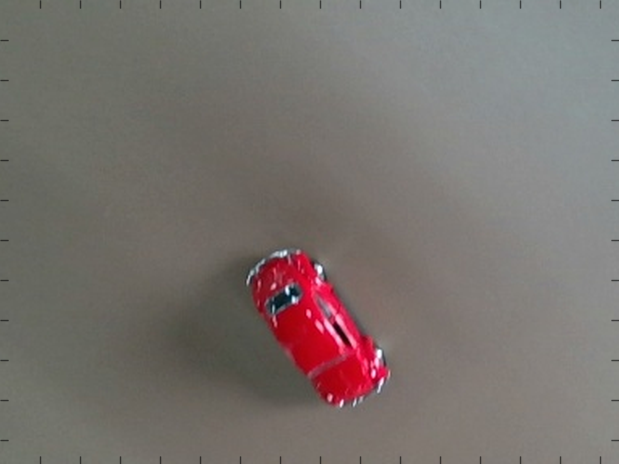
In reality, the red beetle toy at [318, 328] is 43 millimeters wide.
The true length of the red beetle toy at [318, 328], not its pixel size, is 102 millimeters.
